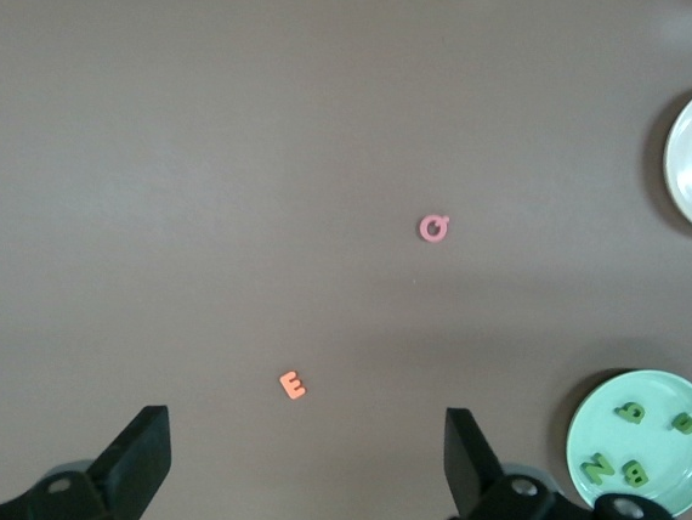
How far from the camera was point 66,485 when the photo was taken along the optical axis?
0.339 ft

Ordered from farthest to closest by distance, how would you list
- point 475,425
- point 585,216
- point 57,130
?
point 585,216 → point 57,130 → point 475,425

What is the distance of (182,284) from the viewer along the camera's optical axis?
574 millimetres

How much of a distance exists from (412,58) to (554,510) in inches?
22.20

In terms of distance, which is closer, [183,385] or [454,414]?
[454,414]

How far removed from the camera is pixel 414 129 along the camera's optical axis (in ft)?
1.908

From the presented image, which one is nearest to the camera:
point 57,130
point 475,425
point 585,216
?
point 475,425

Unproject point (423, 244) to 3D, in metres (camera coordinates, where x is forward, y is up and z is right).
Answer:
(0.590, 0.019, 0.096)

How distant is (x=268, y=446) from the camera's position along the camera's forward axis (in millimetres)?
592

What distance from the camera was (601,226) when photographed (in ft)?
1.982

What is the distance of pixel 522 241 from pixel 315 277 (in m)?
0.266

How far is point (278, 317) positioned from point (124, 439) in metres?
0.459

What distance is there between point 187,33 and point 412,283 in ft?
1.342

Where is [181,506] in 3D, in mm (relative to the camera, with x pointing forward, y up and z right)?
(590, -312, -208)

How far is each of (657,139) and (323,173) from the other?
1.406ft

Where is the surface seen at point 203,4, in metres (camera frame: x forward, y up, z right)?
(0.557, 0.308, -0.172)

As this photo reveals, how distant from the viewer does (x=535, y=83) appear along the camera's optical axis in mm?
588

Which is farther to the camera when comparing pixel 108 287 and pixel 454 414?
pixel 108 287

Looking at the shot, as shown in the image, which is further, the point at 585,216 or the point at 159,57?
the point at 585,216

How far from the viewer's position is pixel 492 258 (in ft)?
1.958

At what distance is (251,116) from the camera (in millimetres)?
568

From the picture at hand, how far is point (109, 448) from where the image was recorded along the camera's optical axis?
121 mm

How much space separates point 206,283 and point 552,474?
0.510 metres
